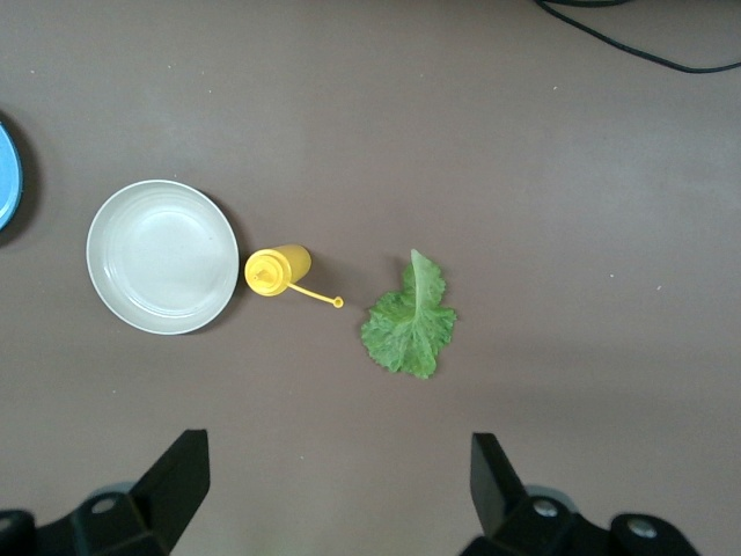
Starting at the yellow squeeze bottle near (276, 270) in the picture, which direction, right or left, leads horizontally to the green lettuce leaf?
Right.
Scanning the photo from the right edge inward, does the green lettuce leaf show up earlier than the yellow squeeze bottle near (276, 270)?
Yes.
